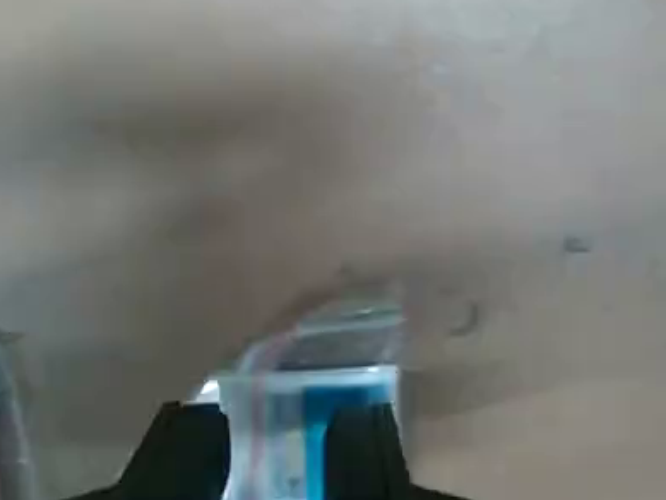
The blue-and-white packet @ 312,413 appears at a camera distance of 18.7 cm.
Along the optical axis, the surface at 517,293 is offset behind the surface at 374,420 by 4.5 cm.
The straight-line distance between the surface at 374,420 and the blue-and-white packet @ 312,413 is 5.4 cm.
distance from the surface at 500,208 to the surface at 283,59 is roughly 6.8 cm
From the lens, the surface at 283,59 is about 16.3 cm away.
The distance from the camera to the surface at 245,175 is 17.0 cm.
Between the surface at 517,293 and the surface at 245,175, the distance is 8.0 cm.
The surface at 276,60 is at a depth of 16.3 cm.
